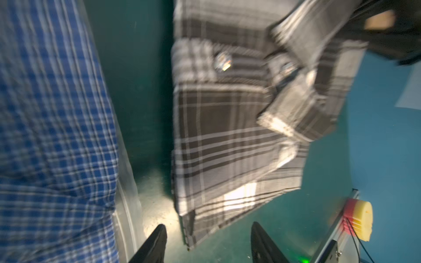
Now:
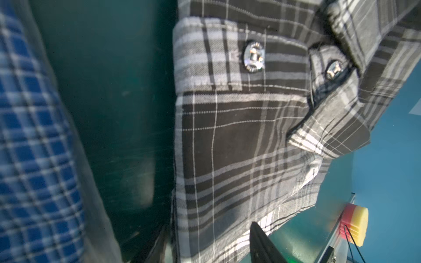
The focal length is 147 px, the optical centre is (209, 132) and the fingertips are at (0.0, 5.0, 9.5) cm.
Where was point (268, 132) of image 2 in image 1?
[238, 112]
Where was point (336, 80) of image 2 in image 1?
[290, 76]
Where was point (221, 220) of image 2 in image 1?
[207, 175]
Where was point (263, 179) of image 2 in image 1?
[240, 150]
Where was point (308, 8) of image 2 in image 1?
[260, 30]
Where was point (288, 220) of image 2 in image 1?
[273, 196]
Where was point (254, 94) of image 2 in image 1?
[226, 84]
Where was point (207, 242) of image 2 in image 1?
[197, 189]
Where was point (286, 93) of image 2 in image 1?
[250, 84]
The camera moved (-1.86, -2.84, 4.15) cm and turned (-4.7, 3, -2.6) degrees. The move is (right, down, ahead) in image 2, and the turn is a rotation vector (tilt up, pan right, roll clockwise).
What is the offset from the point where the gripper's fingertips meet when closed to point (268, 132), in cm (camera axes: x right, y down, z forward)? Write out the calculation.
Match in image 1: (238, 112)
Lens distortion: small
With the camera's turn undone = (238, 112) rotated by (4.7, -3, 2.6) degrees = (232, 101)
Shift in x = 232 - 268 = -36 px
Pixels from centre = 232 - 209 = 23 px
Depth = (focal length × move right - pixels from centre × move ahead) / shift = (147 × (-1.86) - 23 × 4.15) / (-36) = (-273.42 - 95.45) / (-36) = -368.87 / (-36) = 10.2 cm
Right of the camera = (x - centre x) × depth / focal length = (268 - 209) × 10.2 / 147 = 4.1 cm
Down from the camera = (y - centre y) × depth / focal length = (132 - 132) × 10.2 / 147 = 0.0 cm
Offset = (right, down, depth) - fingertips = (4.1, 0.0, 10.2) - (0.0, 5.0, 9.5) = (4.1, -5.0, 0.7) cm
If I closed now, would that point be between the fingertips? no
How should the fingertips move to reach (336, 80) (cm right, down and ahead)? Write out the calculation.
Match in image 1: (290, 76)
Lens distortion: small
With the camera's turn undone = (290, 76) rotated by (4.7, -3, 2.6) degrees = (285, 67)
Shift in x = 285 - 336 = -51 px
Pixels from centre = 285 - 209 = 76 px
Depth = (focal length × move right - pixels from centre × move ahead) / shift = (147 × (-1.86) - 76 × 4.15) / (-51) = (-273.42 - 315.4) / (-51) = -588.82 / (-51) = 11.5 cm
Right of the camera ≈ 10.0 cm
Down from the camera ≈ -3.9 cm
Offset = (right, down, depth) - fingertips = (10.0, -3.9, 11.5) - (0.0, 5.0, 9.5) = (10.0, -8.9, 2.0) cm
If I closed now, would that point be between the fingertips? no
